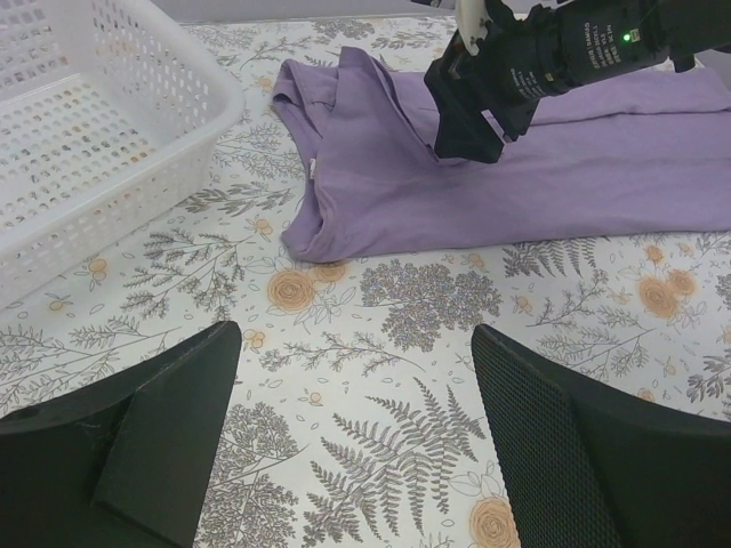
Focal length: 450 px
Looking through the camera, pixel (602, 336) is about 413 mm away.
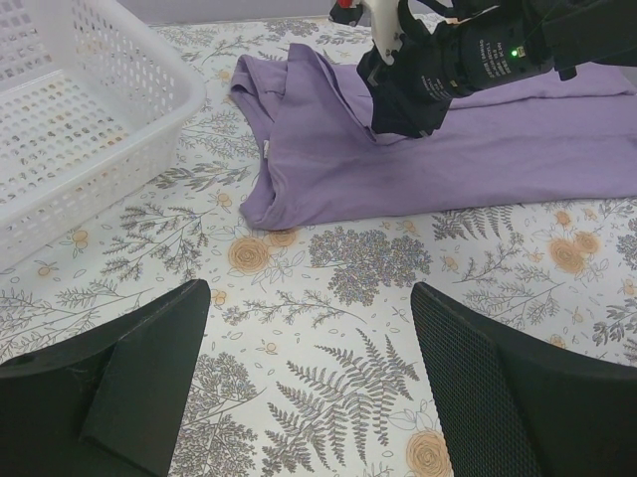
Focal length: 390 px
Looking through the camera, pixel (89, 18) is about 388 mm away.
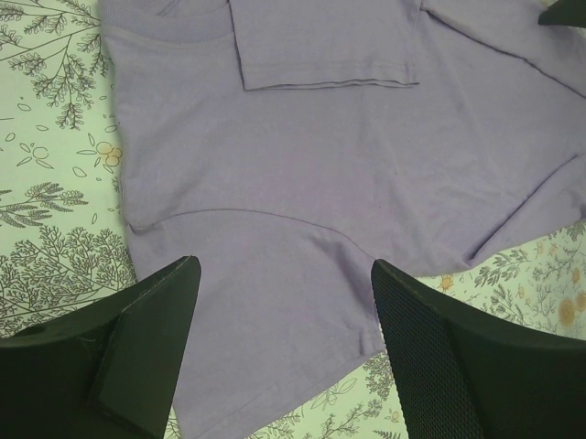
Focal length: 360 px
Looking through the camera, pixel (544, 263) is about 464 mm away.
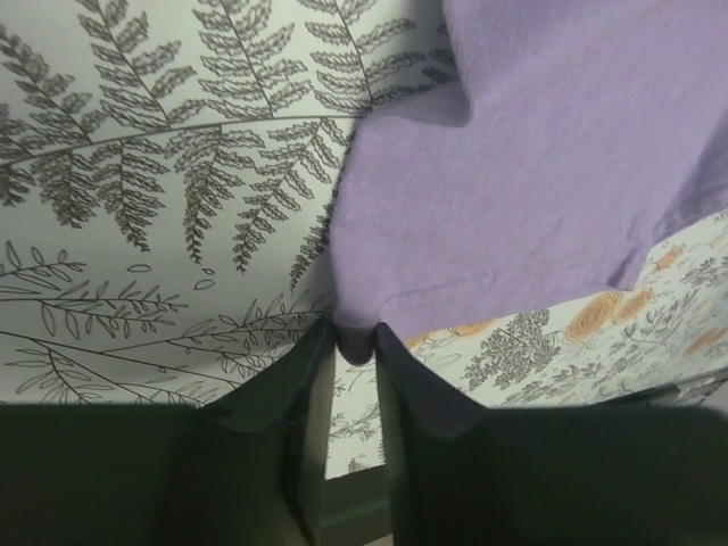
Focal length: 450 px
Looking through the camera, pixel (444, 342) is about 195 mm away.
